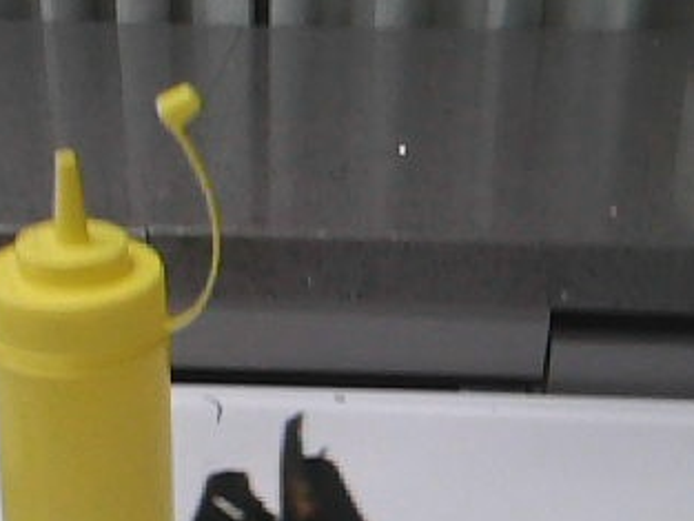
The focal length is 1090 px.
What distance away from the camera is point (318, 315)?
62.8cm

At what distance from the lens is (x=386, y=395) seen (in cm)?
63.5

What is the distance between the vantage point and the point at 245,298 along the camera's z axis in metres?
0.62

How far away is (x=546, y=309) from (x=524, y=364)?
3.8 centimetres

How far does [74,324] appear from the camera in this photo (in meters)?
0.34

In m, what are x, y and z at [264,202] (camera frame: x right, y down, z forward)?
(-0.049, -0.035, 0.652)

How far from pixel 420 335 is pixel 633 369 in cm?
12.3

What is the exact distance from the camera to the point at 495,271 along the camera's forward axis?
614 millimetres

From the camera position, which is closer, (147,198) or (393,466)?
(393,466)

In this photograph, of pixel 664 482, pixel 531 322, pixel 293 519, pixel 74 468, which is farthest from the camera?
pixel 531 322

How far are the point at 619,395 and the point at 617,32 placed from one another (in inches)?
24.78

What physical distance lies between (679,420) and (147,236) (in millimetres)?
312

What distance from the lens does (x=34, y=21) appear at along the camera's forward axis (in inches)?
45.07

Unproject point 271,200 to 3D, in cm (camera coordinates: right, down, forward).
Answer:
(-4.6, -3.6, 65.7)

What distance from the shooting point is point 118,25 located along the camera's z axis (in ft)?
3.75

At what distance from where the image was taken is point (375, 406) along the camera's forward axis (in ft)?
2.05

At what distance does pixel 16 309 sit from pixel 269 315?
0.29 m

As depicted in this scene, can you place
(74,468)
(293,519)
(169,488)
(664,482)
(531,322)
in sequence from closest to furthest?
(293,519) < (74,468) < (169,488) < (664,482) < (531,322)

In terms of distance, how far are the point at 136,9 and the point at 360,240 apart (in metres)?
0.67

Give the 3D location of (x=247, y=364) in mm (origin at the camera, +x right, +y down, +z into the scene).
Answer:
(-59, 62, 643)

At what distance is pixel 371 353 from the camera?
0.64m

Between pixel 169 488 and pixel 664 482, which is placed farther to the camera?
pixel 664 482

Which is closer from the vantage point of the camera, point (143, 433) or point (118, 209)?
point (143, 433)
